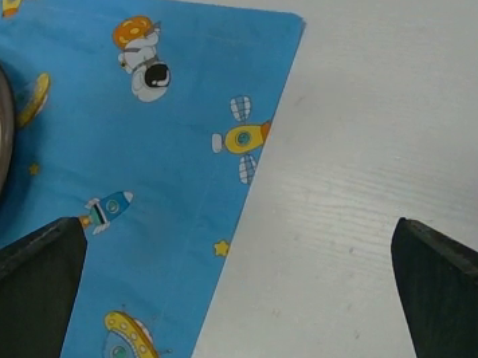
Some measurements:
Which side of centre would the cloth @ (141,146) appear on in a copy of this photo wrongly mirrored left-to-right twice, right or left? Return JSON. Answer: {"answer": "left"}
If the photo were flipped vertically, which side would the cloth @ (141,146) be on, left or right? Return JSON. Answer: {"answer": "left"}
